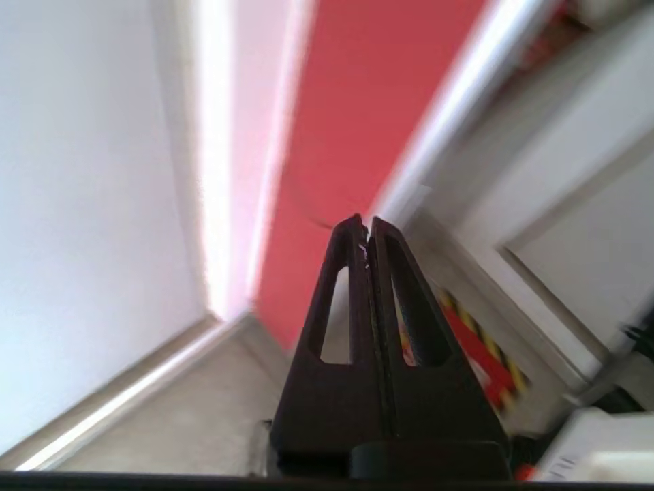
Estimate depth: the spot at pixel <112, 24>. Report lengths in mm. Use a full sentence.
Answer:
The camera is separated from the spot at pixel <112, 24> by 309 mm.
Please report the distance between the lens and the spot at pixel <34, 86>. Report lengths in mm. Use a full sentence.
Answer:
The camera sees the spot at pixel <34, 86> at a depth of 304 mm.
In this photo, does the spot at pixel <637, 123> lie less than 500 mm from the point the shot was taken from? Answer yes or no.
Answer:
No
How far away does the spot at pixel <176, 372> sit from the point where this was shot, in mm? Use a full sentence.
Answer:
The photo places the spot at pixel <176, 372> at a depth of 1144 mm.
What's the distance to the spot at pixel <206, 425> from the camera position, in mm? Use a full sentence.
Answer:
The range from the camera to the spot at pixel <206, 425> is 1166 mm.
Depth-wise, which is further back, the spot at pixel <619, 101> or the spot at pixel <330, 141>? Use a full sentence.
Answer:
In this photo, of the spot at pixel <619, 101> and the spot at pixel <330, 141>, the more distant one is the spot at pixel <619, 101>.
